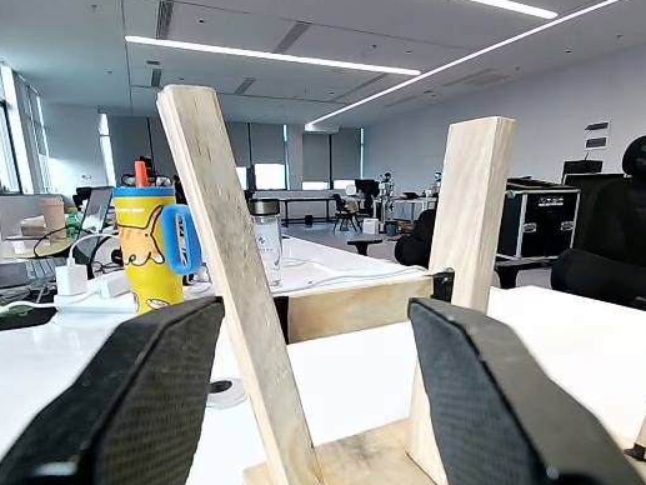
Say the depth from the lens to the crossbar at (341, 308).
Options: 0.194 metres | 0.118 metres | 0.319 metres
0.194 metres
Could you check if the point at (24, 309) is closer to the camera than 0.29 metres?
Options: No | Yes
No
